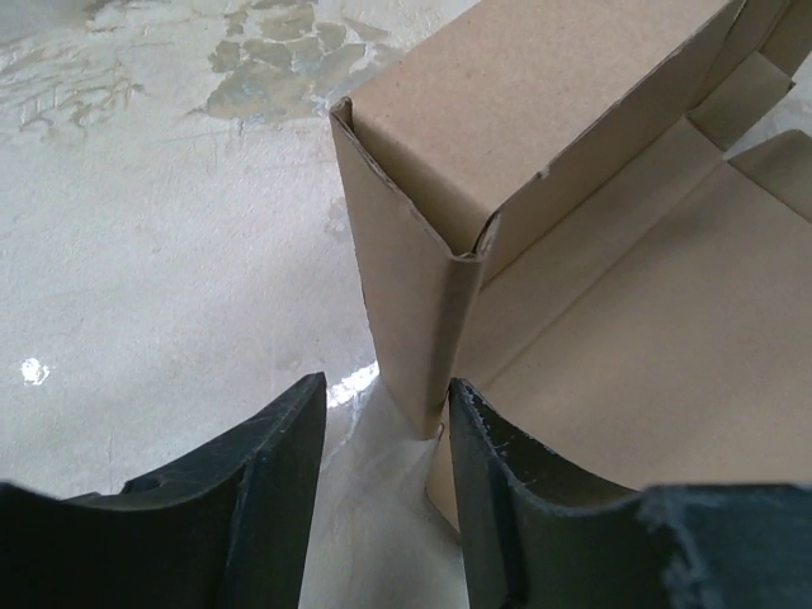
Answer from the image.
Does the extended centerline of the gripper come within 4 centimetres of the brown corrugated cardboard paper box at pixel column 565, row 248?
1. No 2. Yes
1. No
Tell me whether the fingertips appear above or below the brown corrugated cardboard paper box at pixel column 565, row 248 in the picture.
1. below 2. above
1. below
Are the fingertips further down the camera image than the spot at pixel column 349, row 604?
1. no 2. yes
1. no
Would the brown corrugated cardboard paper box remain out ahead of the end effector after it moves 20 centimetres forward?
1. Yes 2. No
2. No
